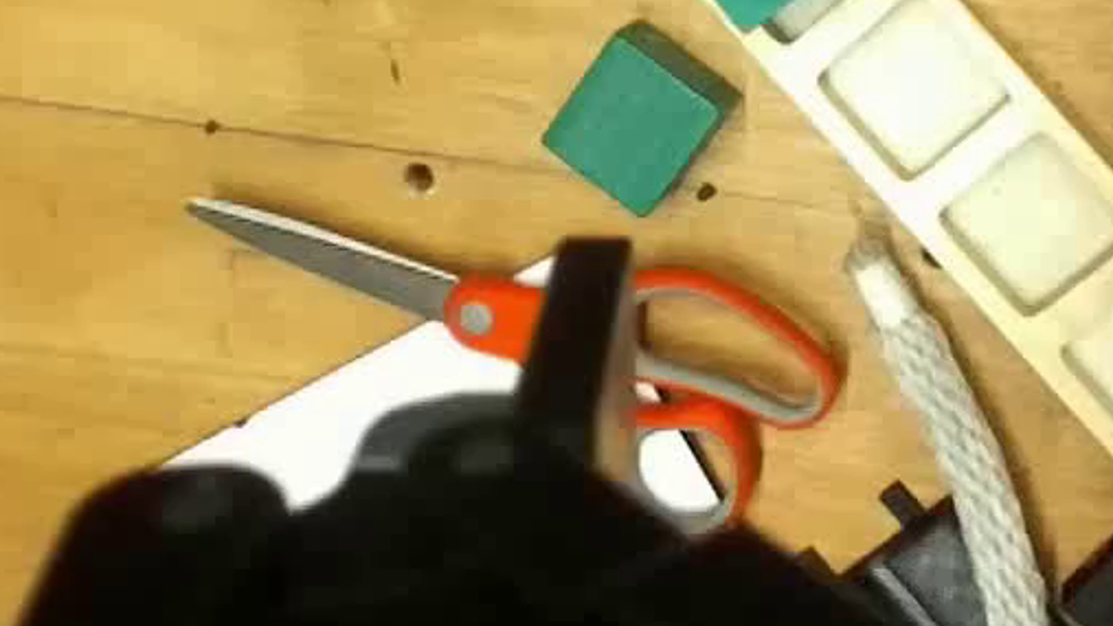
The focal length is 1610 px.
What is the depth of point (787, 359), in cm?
48.2
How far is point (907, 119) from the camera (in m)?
0.46
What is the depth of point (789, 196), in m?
0.47
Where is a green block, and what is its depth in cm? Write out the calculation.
Location: (646, 106)
Edges: (589, 181), (686, 51)
Span in pixels = sqrt((686 - 589)**2 + (181 - 51)**2) = 162 px
True span ~ 4.7 cm
Depth = focal length * true span / span in pixels = 1610 * 4.7 / 162 = 46.7 cm
